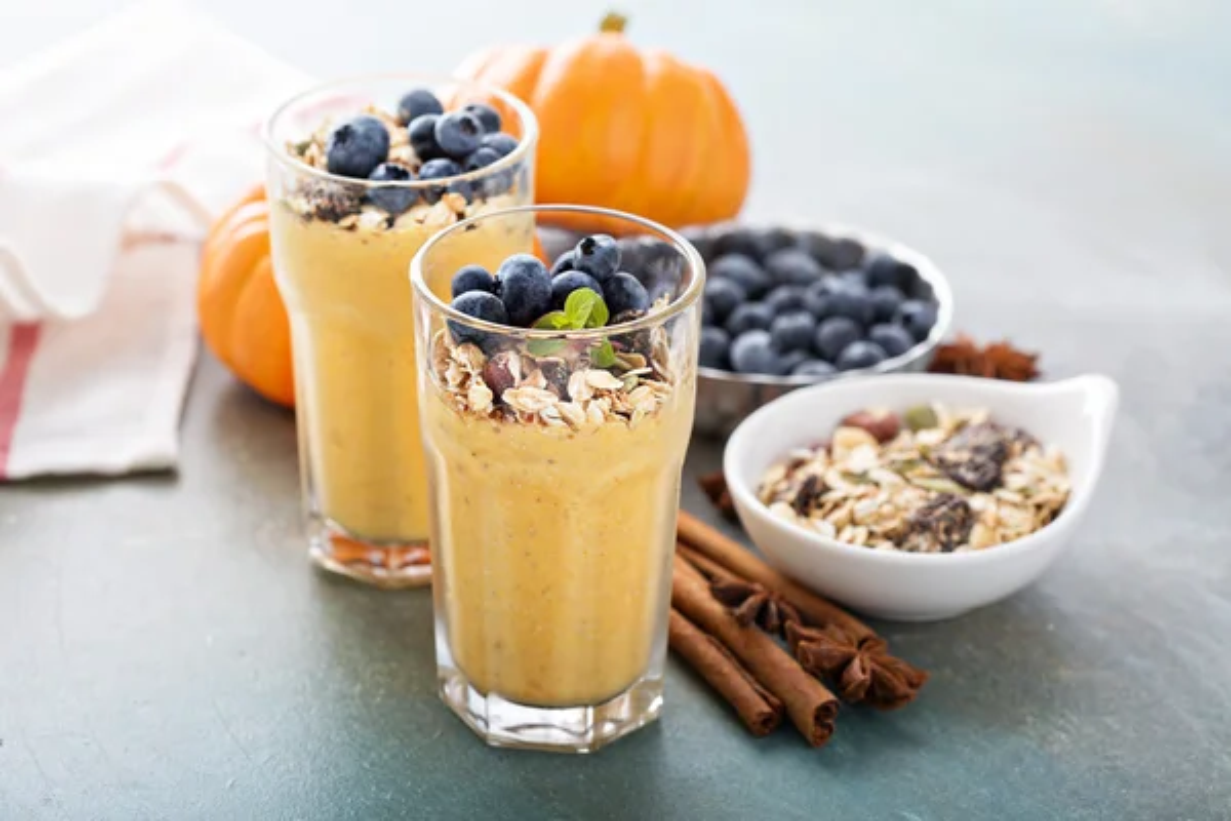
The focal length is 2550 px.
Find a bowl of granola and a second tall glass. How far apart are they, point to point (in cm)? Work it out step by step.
Bowl of granola: pixel (922, 485), depth ≈ 80.5 cm
Second tall glass: pixel (557, 493), depth ≈ 69.9 cm
Gap in the image plane ≈ 11.3 cm
Depth gap = 80.5 - 69.9 = 10.6 cm
Distance = sqrt(gap in the image plane^2 + depth gap^2) = sqrt(11.3^2 + 10.6^2) = 15.5 cm
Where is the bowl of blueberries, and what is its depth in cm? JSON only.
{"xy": [807, 313], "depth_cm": 91.4}
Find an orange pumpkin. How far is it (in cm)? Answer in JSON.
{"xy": [251, 298], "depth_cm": 88.2}
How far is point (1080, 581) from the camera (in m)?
0.817
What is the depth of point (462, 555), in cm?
72.7
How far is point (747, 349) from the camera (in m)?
0.888
